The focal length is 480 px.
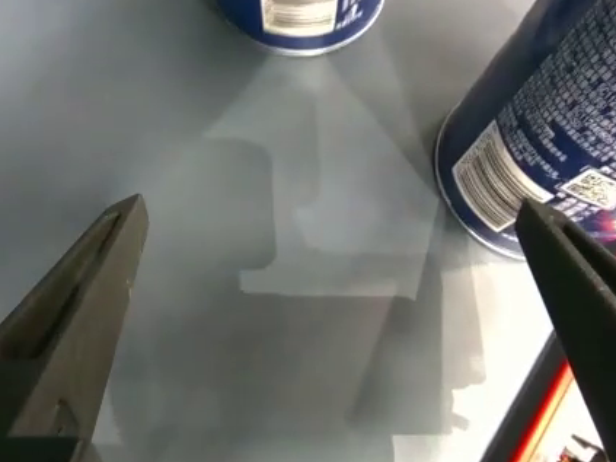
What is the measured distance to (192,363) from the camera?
14.7 cm

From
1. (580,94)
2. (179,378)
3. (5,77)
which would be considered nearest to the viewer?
(580,94)

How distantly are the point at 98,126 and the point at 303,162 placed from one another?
0.07 m

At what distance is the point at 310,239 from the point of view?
159 mm

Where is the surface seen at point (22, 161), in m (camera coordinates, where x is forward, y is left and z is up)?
(0.166, 0.101, 0.025)

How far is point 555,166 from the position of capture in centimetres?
10.9

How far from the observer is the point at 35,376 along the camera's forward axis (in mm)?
72

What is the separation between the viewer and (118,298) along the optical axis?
10.5 centimetres

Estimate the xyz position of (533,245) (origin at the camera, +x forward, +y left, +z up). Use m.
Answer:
(0.119, -0.056, -0.004)

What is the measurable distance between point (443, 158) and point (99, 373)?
0.384 ft

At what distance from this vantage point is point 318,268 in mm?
156

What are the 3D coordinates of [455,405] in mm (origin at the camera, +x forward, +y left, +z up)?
(144, -44, -53)

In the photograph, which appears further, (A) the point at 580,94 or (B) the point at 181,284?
(B) the point at 181,284

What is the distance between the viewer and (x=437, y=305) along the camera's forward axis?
152 mm

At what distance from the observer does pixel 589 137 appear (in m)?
0.10

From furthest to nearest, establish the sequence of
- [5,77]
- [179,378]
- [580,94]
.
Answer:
[5,77], [179,378], [580,94]

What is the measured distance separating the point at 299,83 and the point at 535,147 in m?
0.09

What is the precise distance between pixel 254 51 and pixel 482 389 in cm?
14.0

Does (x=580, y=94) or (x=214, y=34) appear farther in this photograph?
(x=214, y=34)

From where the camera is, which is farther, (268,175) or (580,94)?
(268,175)

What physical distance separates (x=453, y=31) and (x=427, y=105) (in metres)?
0.03

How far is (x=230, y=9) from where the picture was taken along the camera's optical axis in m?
0.17
